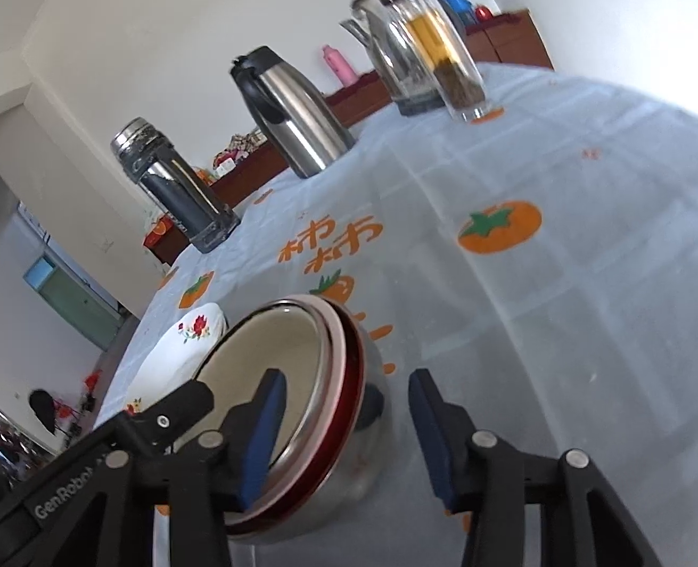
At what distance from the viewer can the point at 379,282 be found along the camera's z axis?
0.801ft

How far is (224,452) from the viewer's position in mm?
71

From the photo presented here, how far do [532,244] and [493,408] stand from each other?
0.109 m

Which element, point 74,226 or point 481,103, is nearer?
point 481,103

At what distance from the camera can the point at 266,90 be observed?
0.447 meters

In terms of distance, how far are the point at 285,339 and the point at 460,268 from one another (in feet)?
0.398

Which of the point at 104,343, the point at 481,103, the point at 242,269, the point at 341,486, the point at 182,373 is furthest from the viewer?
the point at 104,343

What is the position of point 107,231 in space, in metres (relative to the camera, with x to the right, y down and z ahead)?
(-2.724, -0.619, 2.919)

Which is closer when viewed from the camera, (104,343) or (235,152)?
(235,152)

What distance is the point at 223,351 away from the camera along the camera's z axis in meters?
0.174

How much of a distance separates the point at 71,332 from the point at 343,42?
599.1 centimetres

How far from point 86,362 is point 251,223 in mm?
5814

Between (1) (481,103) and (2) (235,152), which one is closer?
(1) (481,103)

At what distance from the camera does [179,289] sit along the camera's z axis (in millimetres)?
603

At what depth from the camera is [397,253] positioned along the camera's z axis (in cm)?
25.7

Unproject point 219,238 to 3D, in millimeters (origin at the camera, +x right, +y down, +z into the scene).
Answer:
(-264, -94, 628)

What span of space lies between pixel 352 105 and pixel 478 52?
3.180ft

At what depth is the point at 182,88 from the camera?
212.3cm

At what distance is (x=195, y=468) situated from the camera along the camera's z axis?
62 mm

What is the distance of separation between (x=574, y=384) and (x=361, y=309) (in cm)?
15.3

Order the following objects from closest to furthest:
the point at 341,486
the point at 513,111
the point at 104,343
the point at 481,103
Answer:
1. the point at 341,486
2. the point at 513,111
3. the point at 481,103
4. the point at 104,343

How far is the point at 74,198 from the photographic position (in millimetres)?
2610

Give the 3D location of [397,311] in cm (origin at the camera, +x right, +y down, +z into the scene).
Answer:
(3.2, 1.8, 21.3)
